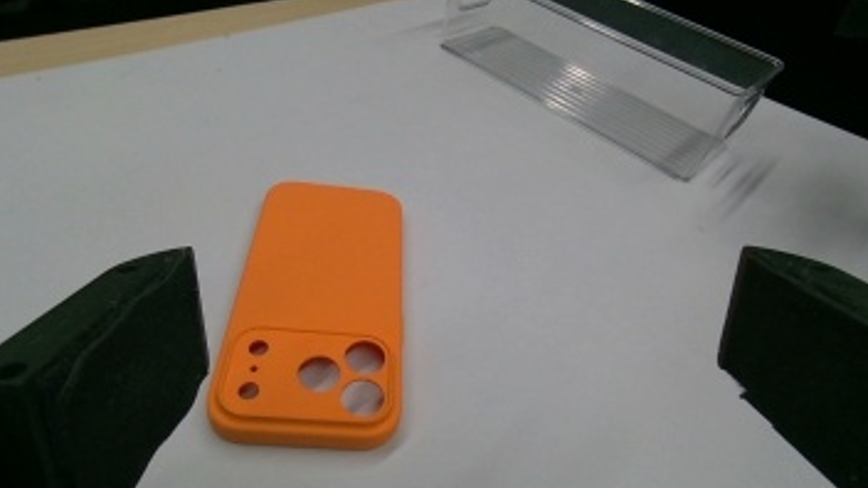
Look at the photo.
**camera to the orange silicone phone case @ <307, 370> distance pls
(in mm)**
about 222 mm

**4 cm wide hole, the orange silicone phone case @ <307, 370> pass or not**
nope

